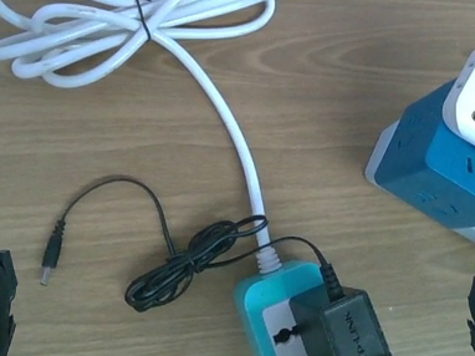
TCP lateral offset to the black adapter at 340,329: 0.044 meters right
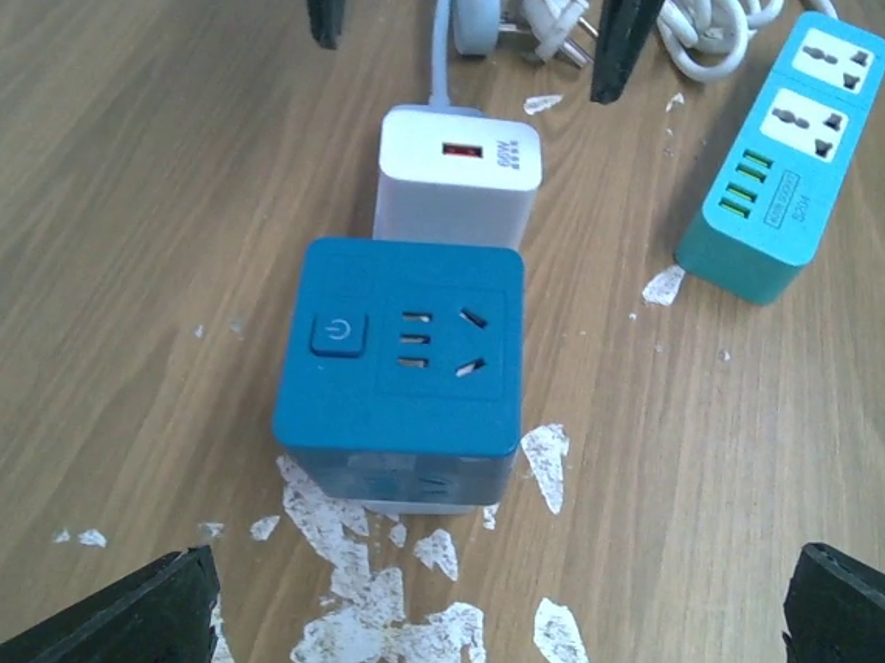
TCP lateral offset to the plug at 400,386: 0.023 meters left
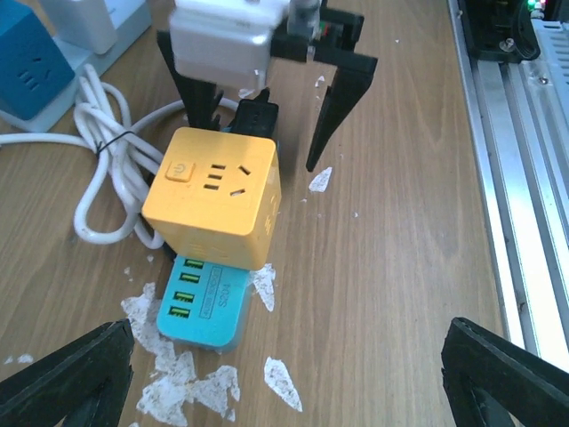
TCP lateral offset to the teal power strip at 204,309: 0.048 meters left
